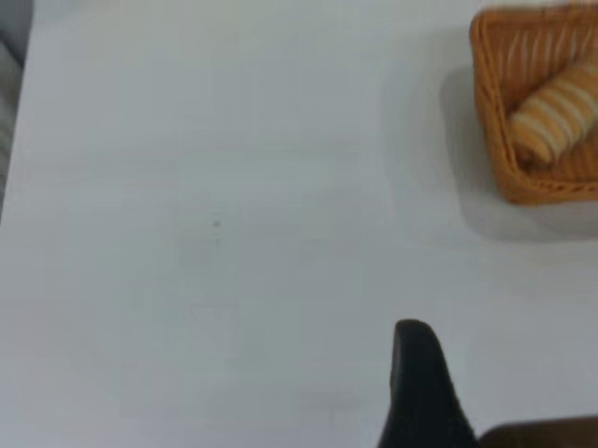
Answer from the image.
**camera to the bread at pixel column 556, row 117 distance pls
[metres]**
about 0.522 metres

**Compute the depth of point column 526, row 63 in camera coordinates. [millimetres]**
about 580 millimetres

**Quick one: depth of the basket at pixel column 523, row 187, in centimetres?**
about 46.4 centimetres

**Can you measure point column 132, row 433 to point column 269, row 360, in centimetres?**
about 12.5 centimetres

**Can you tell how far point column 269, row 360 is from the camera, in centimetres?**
about 49.6 centimetres

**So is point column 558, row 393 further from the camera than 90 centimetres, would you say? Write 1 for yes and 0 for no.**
0

